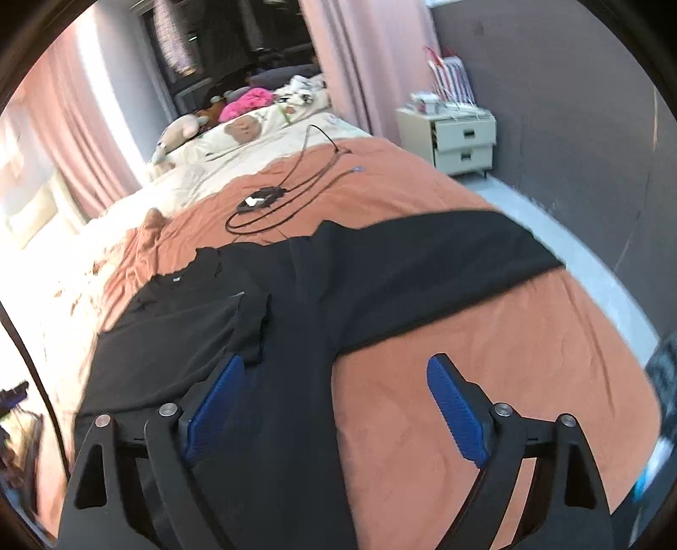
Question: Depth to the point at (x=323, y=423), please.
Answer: 22.3 cm.

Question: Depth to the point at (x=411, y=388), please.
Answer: 23.2 cm.

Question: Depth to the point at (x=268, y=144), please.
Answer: 100.0 cm.

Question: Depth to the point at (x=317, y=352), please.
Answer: 27.5 cm.

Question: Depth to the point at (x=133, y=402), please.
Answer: 28.7 cm.

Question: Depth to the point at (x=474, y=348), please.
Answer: 24.1 cm.

